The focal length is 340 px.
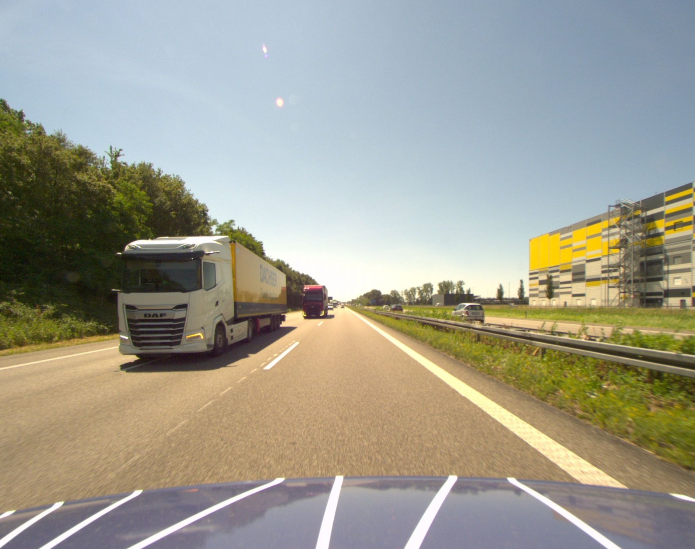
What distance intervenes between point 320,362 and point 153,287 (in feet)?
19.0

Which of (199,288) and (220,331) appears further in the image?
(220,331)

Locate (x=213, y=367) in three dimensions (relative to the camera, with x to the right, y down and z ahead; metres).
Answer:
(-3.76, 2.59, 9.12)

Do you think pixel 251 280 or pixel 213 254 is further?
pixel 251 280

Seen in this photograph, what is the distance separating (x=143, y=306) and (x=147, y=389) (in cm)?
314

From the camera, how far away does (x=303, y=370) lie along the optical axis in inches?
329

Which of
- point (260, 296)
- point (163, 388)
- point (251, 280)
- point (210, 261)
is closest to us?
point (163, 388)

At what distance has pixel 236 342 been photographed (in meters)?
12.1

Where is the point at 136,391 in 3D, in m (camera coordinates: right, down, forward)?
(-4.33, 2.38, 6.57)

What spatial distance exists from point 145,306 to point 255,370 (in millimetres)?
3606

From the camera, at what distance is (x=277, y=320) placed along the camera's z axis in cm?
2141

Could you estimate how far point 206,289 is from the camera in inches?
411

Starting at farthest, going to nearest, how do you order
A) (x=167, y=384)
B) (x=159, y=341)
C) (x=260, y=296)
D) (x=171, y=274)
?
(x=260, y=296) > (x=171, y=274) > (x=159, y=341) > (x=167, y=384)

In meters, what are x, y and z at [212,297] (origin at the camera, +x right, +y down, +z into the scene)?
(-4.08, 0.69, 10.03)

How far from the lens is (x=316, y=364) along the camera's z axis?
30.2 feet

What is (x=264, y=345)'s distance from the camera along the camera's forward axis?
13.7 m

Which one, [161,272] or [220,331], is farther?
[220,331]

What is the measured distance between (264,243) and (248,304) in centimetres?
6215

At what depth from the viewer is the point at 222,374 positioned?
26.5 feet

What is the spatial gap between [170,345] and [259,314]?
6.89 meters

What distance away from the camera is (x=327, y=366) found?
8799 millimetres

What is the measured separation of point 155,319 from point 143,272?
1608 mm

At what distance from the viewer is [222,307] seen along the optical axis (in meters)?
10.8
